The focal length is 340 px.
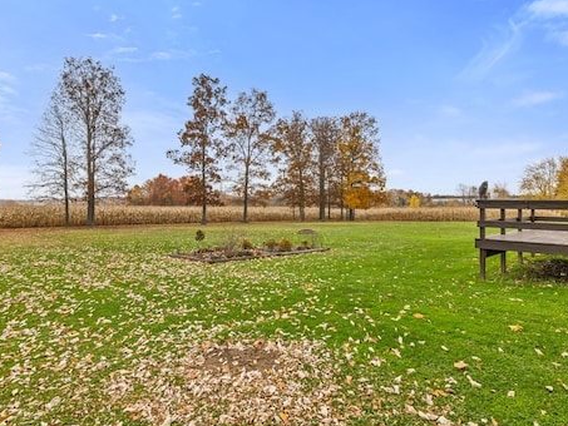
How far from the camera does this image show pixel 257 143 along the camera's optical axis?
31.8 meters

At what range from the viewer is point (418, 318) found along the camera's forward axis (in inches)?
214

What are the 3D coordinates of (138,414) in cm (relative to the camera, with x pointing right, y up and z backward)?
(-138, -192, -337)

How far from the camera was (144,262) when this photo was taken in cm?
1080

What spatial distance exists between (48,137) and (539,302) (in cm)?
2966

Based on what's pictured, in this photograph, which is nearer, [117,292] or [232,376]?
[232,376]

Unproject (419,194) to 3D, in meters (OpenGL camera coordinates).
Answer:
(22.31, 3.02, -55.84)

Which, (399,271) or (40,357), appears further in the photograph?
(399,271)

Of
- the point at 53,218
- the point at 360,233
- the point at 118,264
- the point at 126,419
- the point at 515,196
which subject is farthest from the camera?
the point at 515,196

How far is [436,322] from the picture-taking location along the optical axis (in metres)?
5.25

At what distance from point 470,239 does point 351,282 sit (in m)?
9.73

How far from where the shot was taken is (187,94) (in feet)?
92.8

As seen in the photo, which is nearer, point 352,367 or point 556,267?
point 352,367

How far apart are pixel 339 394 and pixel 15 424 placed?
3057 mm

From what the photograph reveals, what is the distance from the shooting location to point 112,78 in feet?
83.5

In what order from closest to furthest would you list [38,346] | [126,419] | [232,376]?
[126,419]
[232,376]
[38,346]

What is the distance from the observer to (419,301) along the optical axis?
6367 millimetres

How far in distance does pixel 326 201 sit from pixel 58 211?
2465cm

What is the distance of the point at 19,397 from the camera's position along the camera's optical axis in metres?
3.72

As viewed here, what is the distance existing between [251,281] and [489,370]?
5.39 metres

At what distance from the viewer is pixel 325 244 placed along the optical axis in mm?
14938

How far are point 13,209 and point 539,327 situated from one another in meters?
30.5

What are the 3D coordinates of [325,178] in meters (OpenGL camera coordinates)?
(4.58, 3.81, -37.47)
